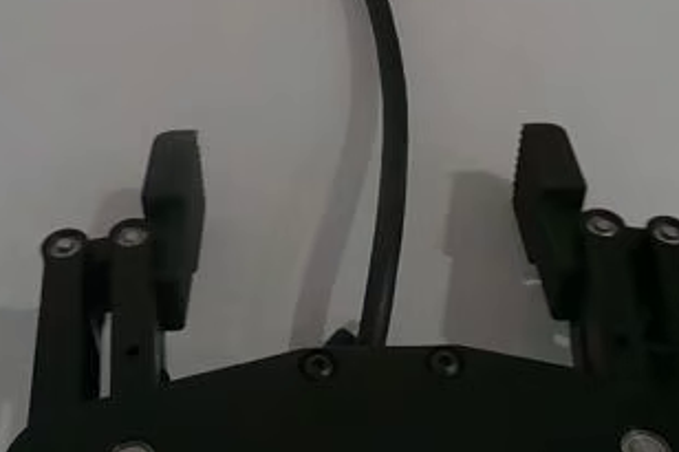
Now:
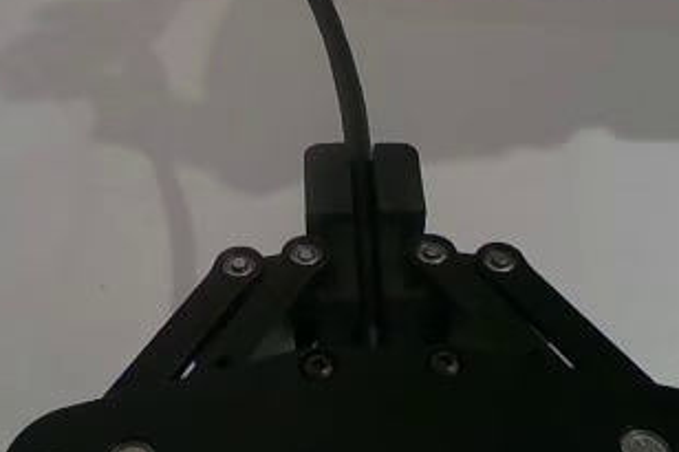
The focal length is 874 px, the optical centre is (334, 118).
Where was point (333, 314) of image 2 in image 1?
moved
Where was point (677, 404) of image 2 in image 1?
on the gripper
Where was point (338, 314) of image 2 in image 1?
moved
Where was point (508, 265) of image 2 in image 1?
on the gripper
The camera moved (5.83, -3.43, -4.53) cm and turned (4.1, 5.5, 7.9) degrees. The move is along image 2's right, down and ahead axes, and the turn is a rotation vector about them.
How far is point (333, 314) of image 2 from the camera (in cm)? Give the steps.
Match in image 1: it moved, so can't triangulate
Depth by eye ≈ 14.3 cm
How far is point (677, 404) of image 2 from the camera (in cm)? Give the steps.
Match in image 1: it moves with the camera, so can't triangulate
Depth by eye ≈ 10.6 cm
